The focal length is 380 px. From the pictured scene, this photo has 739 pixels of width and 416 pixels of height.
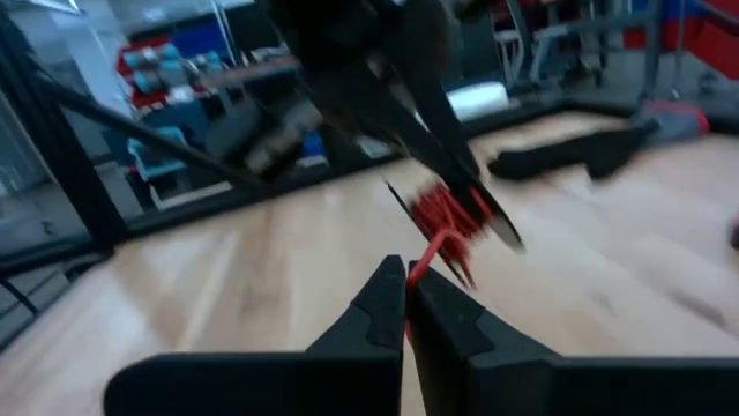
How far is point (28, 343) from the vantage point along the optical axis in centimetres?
34.0

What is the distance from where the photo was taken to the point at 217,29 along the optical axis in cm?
288.0

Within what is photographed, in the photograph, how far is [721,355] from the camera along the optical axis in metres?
0.175

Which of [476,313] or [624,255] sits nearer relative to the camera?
[476,313]

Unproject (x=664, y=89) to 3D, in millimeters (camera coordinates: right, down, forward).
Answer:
(2192, -897, 2770)

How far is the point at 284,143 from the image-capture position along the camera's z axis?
0.199 meters

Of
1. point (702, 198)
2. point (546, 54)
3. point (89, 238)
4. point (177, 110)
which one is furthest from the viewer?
point (546, 54)

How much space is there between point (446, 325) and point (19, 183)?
205.75 inches

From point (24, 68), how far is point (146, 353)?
0.397 metres

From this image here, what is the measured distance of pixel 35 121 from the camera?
0.459 metres

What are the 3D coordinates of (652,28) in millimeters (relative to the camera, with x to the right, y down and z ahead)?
(2013, -1295, 2648)

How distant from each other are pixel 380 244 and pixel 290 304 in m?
0.099

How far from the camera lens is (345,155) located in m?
0.561

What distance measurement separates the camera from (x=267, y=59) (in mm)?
2141

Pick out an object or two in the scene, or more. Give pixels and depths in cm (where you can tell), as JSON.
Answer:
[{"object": "red cord", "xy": [426, 259]}, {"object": "reel", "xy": [448, 214], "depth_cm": 16.6}]

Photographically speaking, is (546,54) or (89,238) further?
(546,54)

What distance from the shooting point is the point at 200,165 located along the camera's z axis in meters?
0.523

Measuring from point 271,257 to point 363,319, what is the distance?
32.9 cm
